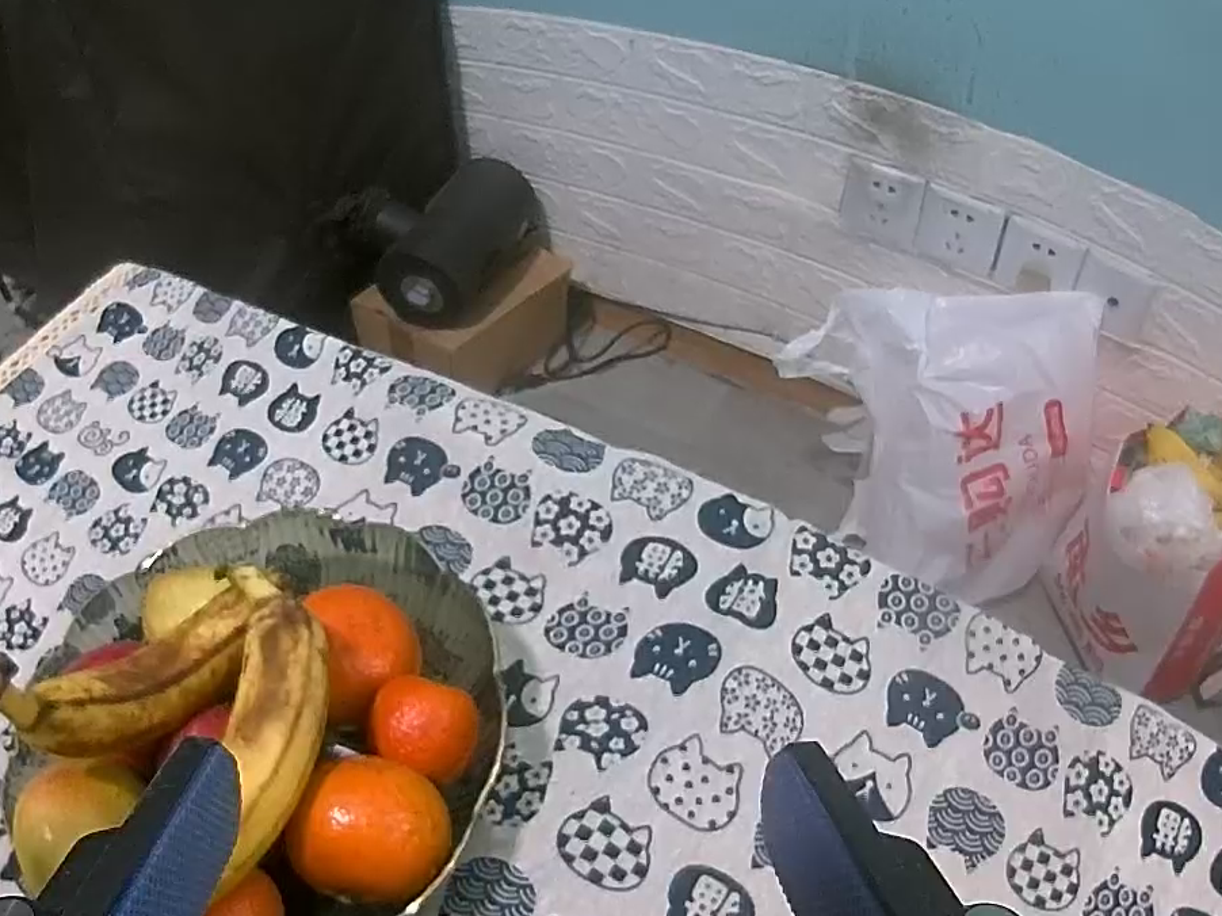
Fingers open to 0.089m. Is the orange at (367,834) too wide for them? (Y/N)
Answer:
N
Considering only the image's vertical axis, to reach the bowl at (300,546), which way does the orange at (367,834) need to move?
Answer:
up
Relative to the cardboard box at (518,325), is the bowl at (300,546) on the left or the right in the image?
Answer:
left
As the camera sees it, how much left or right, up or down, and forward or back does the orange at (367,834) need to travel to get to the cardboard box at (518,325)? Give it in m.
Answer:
right by 0.068, up by 0.365 and forward by 0.717
